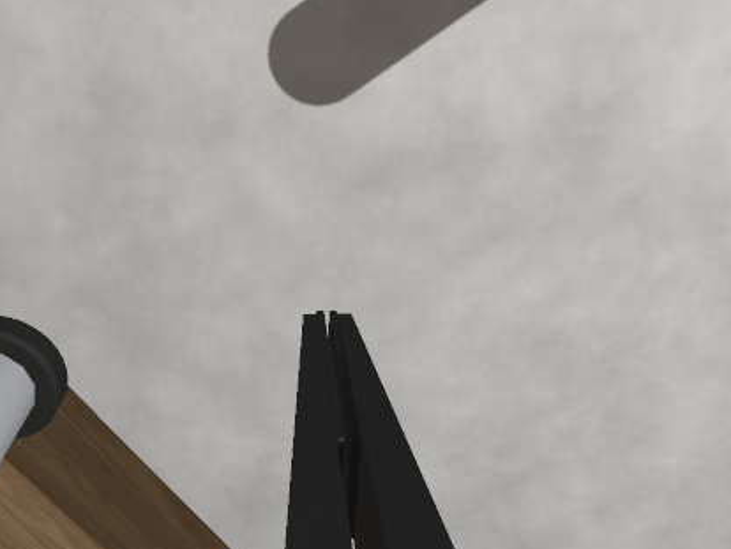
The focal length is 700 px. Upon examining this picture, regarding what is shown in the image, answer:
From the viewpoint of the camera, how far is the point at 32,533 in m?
1.344

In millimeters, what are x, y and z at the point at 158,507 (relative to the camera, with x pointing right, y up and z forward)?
(-402, -447, 1329)

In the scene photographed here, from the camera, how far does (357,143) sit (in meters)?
0.408

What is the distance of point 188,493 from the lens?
20.51 inches

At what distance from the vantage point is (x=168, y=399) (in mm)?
482

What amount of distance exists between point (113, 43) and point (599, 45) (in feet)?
0.878

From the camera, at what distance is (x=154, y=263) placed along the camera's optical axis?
1.425ft

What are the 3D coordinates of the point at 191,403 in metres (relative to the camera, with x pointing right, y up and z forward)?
(-0.123, -0.090, 0.484)

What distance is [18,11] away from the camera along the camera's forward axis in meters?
0.360

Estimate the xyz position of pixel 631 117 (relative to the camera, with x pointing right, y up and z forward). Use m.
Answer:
(0.148, 0.089, 0.413)

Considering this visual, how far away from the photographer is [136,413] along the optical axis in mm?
486

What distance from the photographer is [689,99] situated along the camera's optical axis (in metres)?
0.411

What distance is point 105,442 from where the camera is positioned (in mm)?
1253
